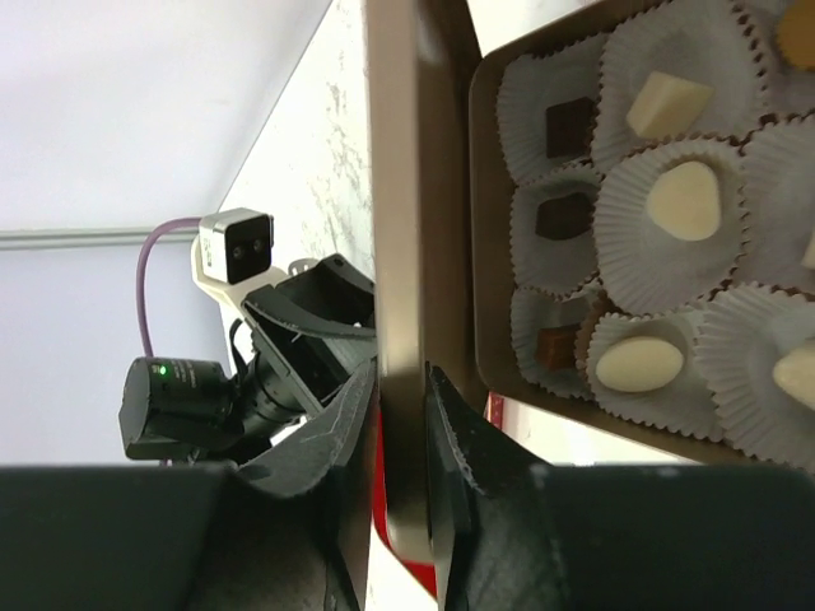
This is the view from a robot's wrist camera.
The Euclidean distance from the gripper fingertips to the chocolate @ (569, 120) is 18.7 centimeters.
